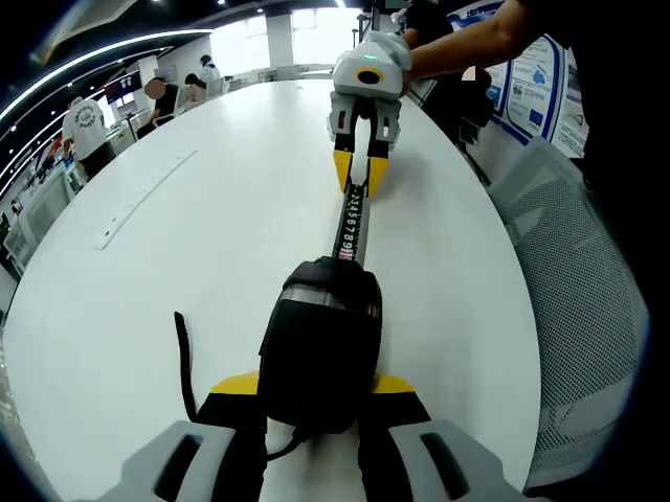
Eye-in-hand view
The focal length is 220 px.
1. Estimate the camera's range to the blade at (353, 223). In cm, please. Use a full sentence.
The depth of the blade at (353, 223) is 22 centimetres.
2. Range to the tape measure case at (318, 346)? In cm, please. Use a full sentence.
The tape measure case at (318, 346) is at a depth of 7 centimetres.
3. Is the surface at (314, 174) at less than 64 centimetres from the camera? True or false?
True.
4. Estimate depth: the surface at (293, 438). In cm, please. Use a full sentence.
From where the picture was taken, the surface at (293, 438) is about 11 centimetres away.
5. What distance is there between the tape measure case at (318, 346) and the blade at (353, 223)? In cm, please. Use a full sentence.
The Euclidean distance from the tape measure case at (318, 346) to the blade at (353, 223) measures 16 centimetres.
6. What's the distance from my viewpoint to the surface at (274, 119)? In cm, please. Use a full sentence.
The distance from the camera to the surface at (274, 119) is 47 centimetres.
